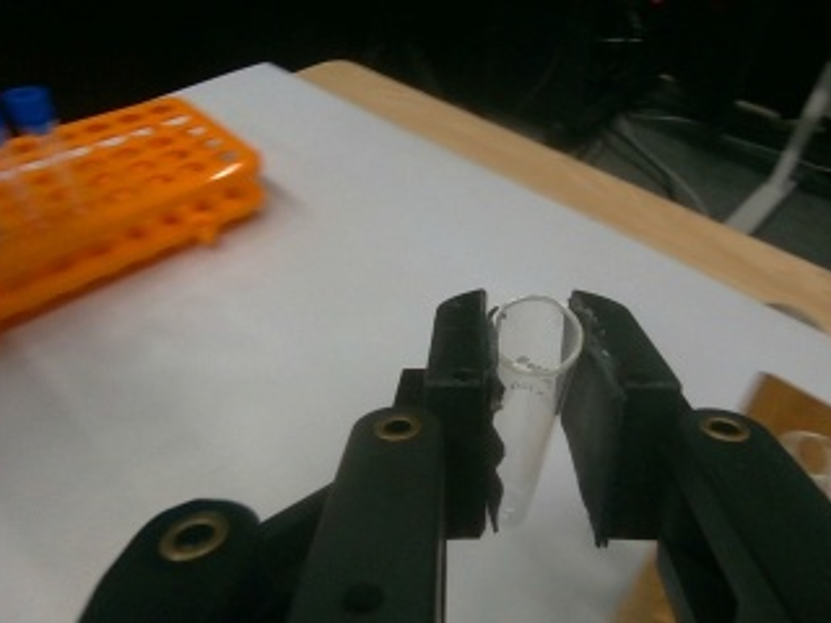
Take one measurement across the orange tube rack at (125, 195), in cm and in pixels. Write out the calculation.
Real span ≈ 8.3 cm
Edges: (35, 139), (100, 281)
Span in the image = sqrt((100 - 35)^2 + (281 - 139)^2) = 156 px
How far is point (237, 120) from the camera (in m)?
0.498
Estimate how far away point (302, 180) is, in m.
0.437
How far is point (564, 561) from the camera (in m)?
0.243
